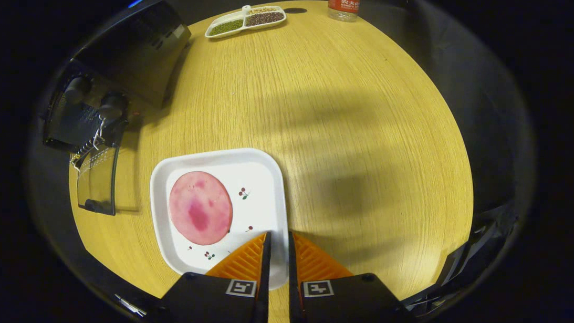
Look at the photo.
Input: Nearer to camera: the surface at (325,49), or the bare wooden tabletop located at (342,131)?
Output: Closer: the bare wooden tabletop located at (342,131)
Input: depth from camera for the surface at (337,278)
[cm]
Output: The depth is 6.3 cm.
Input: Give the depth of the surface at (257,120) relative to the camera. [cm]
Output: It's roughly 16.6 cm from the lens.
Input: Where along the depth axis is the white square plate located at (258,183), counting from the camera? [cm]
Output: The camera is 14.6 cm from the white square plate located at (258,183).
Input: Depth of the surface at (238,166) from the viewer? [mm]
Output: Approximately 152 mm.
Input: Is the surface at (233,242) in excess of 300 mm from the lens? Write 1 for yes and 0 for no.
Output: 0
